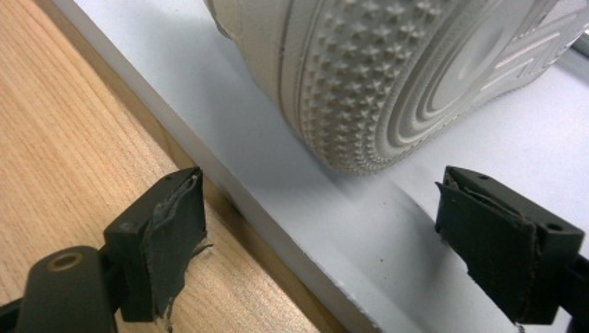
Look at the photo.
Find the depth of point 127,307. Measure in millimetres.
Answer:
61
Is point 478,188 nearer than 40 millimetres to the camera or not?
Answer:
no
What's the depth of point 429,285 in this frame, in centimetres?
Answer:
9.3
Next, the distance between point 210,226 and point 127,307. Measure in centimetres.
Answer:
4.5
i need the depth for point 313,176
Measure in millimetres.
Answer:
103
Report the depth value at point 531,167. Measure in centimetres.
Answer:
13.4
